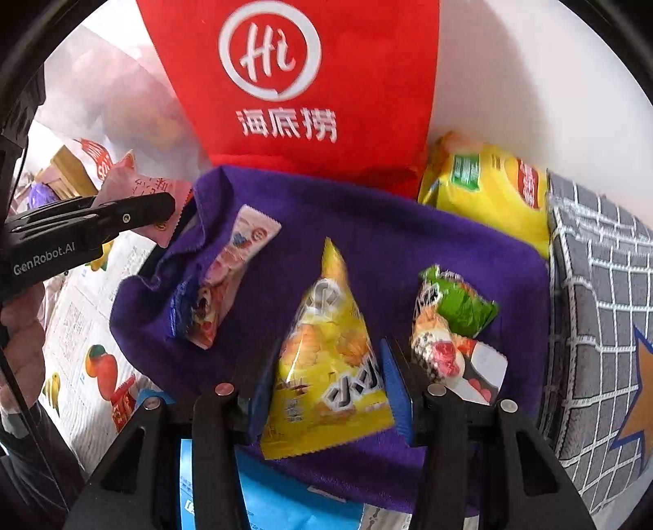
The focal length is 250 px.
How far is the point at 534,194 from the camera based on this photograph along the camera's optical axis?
6.90 inches

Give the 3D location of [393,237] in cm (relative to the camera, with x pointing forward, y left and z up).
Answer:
(20.5, -5.2, 3.3)

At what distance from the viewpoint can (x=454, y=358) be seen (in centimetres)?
9.8

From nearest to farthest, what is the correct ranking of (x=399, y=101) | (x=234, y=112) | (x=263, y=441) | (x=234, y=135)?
(x=263, y=441) < (x=399, y=101) < (x=234, y=112) < (x=234, y=135)

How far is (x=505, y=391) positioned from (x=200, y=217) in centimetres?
30.0

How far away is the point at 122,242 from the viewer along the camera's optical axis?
0.26m

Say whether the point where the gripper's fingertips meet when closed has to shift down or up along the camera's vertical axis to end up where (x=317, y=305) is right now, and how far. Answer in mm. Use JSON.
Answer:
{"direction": "up", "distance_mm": 26}

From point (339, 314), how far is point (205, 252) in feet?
0.61

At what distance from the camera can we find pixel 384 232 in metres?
0.21

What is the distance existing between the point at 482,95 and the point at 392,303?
23.2cm

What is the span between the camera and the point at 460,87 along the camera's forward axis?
0.572 feet

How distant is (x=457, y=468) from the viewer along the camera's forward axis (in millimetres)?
41

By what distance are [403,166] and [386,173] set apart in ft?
0.05

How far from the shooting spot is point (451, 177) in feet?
0.61

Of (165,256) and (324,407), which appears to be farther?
(165,256)

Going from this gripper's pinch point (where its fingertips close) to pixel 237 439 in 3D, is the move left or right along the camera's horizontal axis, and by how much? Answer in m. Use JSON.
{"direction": "left", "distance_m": 0.029}

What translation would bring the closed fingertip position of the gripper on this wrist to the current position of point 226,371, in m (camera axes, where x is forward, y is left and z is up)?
(0.041, 0.081, -0.036)

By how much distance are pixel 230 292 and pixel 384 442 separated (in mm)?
161

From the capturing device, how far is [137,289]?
181 millimetres

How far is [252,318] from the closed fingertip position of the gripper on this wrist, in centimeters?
8.8

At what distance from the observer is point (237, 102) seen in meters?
0.16

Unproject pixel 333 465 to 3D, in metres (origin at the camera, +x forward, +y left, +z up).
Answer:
(0.122, -0.001, -0.115)

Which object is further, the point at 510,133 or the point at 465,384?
the point at 510,133

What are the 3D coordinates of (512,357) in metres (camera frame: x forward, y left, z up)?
(0.138, -0.129, -0.057)

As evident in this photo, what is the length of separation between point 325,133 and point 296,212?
0.08 meters

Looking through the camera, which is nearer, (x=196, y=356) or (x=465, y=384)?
(x=465, y=384)

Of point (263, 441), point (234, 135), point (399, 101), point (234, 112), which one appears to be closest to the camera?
point (263, 441)
